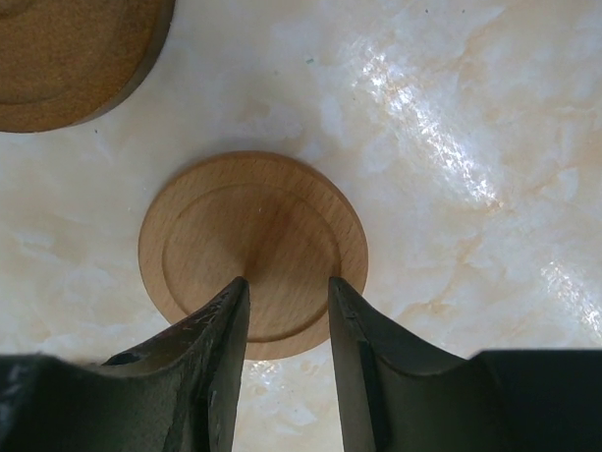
Question: I need the actual distance from the spot at (317, 281) to the pale wooden coaster at (252, 240), not the on-screen one. Give it in inches. Leave out the unit.
Answer: 1.2

Question: Camera-to-pale wooden coaster at (252, 240) range? Give it in inches. Leave out the unit.
Answer: 5.8

Question: I'm trying to figure out if the thicker brown coaster at (65, 52) or the spot at (20, 287) is closer to the camera. Which?
Answer: thicker brown coaster at (65, 52)

Question: Find the depth of the spot at (278, 251). Give it in inches. Leave out the unit.
Answer: 5.9

Question: Tell me the distance between the camera and the spot at (566, 283). Give it in inches. Leave out the unit.
Answer: 6.2

Question: Give the range difference of the spot at (317, 281) relative to the spot at (310, 70). Give it in inches. Leave out the unit.
Answer: 0.9

Question: distance camera the spot at (199, 218)
Give it in inches. Leave out the unit.
Answer: 5.7

